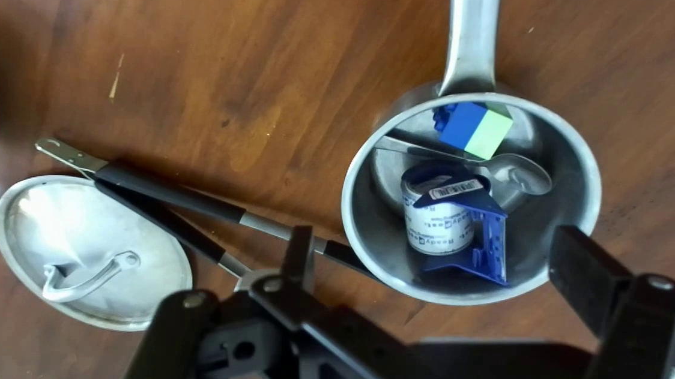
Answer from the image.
(1) is point (x=271, y=15) closer than 20 cm to the camera
Solution: No
(2) Depth estimate for point (x=8, y=358), please. Answer in cm. Reply in plain English.
Solution: Somewhere near 56.5 cm.
(3) Roughly how much farther back than point (x=597, y=316) is point (x=20, y=134) in cm? Reply in plain English.
Solution: About 25.4 cm further away.
